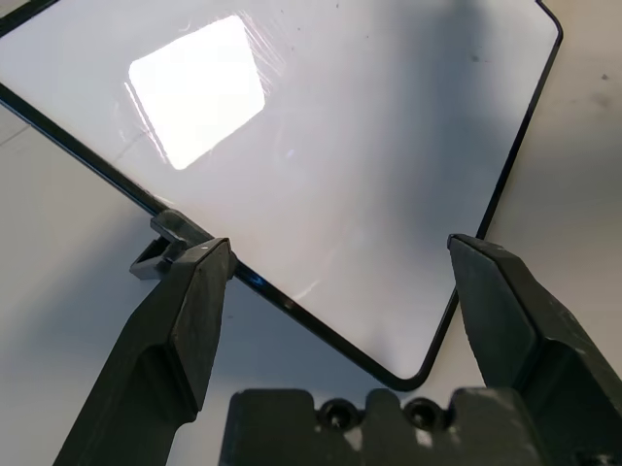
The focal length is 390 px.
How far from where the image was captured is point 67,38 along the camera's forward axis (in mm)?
143

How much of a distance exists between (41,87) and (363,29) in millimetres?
154

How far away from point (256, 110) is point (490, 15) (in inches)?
7.40

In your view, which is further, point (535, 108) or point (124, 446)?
point (535, 108)

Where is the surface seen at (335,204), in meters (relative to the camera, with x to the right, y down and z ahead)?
(0.011, -0.014, 0.177)

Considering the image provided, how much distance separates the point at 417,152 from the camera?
0.203 m

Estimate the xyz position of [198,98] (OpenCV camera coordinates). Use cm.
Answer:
(-4.7, -5.7, 15.9)

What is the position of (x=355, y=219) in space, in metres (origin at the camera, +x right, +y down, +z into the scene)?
(0.021, -0.007, 0.179)

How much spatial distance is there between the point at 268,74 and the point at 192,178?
2.46 inches

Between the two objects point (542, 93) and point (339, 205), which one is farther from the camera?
point (542, 93)

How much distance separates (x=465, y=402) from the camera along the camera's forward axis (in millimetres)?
61

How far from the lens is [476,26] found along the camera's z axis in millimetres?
244

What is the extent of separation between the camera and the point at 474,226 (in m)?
0.206

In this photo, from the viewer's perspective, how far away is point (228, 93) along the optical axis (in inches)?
6.52

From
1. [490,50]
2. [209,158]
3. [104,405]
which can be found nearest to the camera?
[104,405]

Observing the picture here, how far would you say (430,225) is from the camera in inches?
7.71

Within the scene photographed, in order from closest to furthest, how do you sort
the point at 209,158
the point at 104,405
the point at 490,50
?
the point at 104,405, the point at 209,158, the point at 490,50

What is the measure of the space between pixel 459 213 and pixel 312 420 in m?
0.170

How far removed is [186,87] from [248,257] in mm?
75

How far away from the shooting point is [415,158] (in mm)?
201

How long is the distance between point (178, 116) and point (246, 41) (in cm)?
5.1

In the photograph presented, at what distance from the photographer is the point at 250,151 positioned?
0.540ft

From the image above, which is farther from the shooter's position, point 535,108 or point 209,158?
point 535,108
